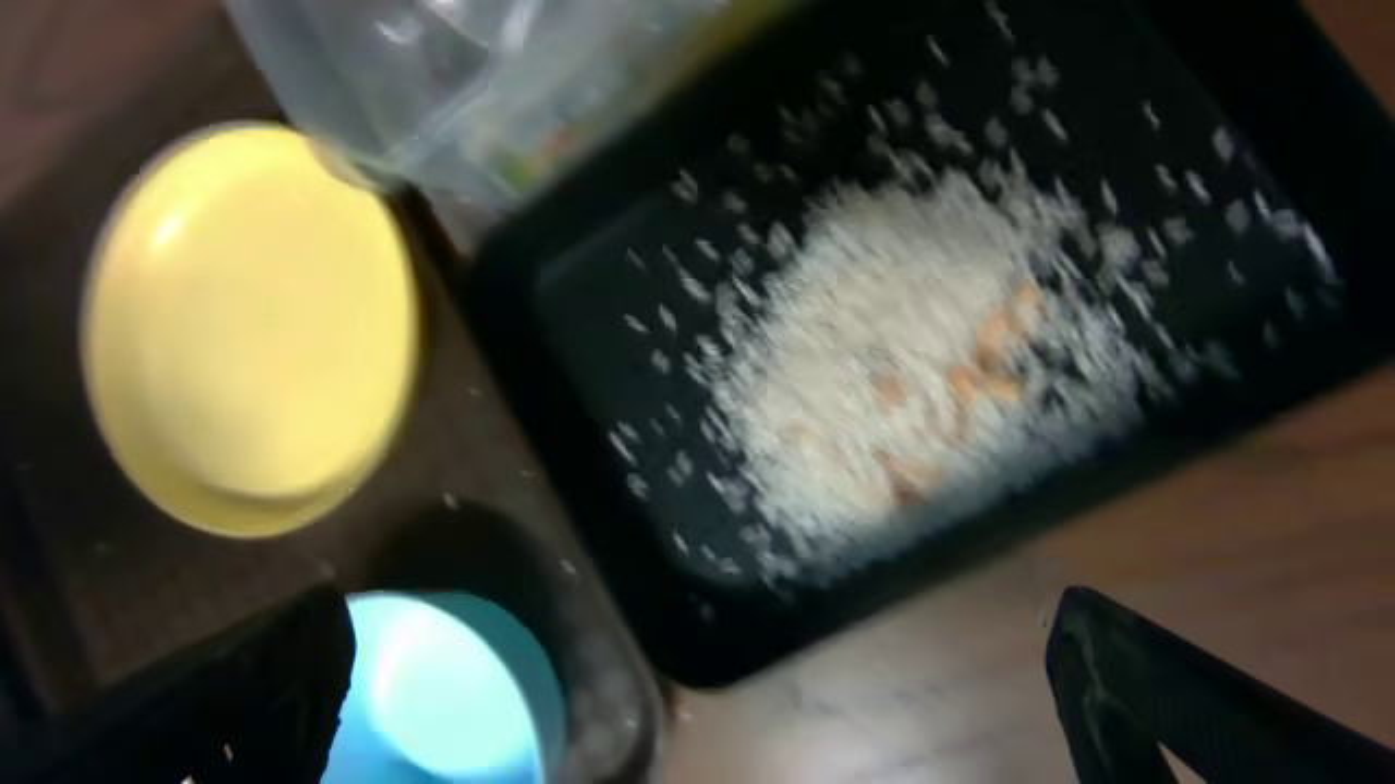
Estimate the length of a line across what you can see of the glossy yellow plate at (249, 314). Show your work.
Real size ≈ 18.5 cm
Opposite edges: (221, 532), (279, 126)
Size in the image = sqrt((279 - 221)^2 + (532 - 126)^2) = 410 px
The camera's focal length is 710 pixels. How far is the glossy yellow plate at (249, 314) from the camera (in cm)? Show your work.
Distance from the camera = focal length * real size / size in the image = 710 * 18.5 / 410 = 32.0 cm
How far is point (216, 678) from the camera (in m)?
0.074
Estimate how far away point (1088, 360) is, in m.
0.241
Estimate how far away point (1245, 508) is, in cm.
23.2
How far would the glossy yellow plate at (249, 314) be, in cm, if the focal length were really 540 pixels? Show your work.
Distance from the camera = focal length * real size / size in the image = 540 * 18.5 / 410 = 24.4 cm
